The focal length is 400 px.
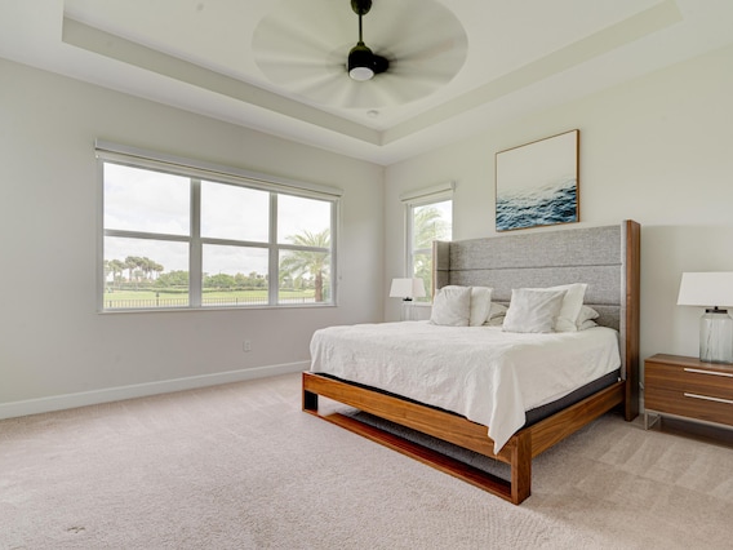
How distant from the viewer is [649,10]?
2.73 metres

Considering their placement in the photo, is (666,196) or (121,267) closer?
(666,196)

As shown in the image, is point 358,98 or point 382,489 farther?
point 358,98

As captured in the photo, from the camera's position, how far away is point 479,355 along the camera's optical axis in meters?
2.14

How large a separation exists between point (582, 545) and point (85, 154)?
434cm

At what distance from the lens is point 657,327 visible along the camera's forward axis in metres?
3.17

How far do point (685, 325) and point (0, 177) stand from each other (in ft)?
17.6

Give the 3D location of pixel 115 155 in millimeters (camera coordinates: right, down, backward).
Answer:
(-2205, -1050, -3614)

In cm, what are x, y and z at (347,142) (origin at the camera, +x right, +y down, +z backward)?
(-22, -160, -488)

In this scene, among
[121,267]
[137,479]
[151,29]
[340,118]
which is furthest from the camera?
[340,118]

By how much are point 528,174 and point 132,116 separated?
378 cm

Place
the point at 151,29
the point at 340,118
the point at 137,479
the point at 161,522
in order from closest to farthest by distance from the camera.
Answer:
1. the point at 161,522
2. the point at 137,479
3. the point at 151,29
4. the point at 340,118

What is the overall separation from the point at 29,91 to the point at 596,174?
4781 millimetres

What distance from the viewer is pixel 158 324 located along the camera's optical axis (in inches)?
152

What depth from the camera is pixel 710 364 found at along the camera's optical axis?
2.64 metres

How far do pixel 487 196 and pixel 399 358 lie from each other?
2.57 metres

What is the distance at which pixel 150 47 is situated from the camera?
3285 mm

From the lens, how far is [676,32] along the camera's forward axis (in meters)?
2.72

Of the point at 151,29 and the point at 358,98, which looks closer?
the point at 358,98

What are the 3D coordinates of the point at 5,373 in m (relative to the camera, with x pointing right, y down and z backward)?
(-2.77, 0.76, -3.18)

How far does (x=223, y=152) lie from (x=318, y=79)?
2.26m

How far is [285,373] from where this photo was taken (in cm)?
468

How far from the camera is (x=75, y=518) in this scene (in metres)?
1.86
